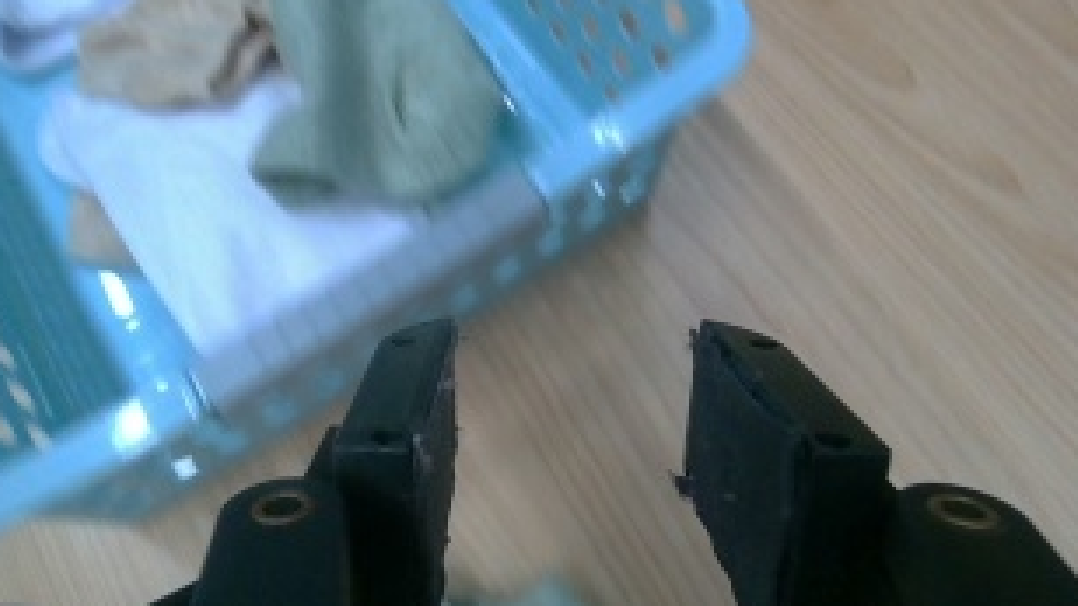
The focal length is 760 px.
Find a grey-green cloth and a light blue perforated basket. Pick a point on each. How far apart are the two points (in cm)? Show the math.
Grey-green cloth: at (383, 138), depth: about 22.0 cm
Light blue perforated basket: at (19, 394), depth: about 21.3 cm
Gap across the image: about 12.6 cm
Depth gap = 22.0 - 21.3 = 0.7 cm
Distance = sqrt(gap across the image^2 + depth gap^2) = sqrt(12.6^2 + 0.7^2) = 12.6 cm
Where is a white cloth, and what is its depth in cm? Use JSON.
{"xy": [239, 257], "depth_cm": 22.0}
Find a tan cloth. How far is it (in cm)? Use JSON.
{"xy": [173, 54], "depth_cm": 24.5}
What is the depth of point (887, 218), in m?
0.243
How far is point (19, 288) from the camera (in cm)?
24.5
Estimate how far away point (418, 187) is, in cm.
22.0
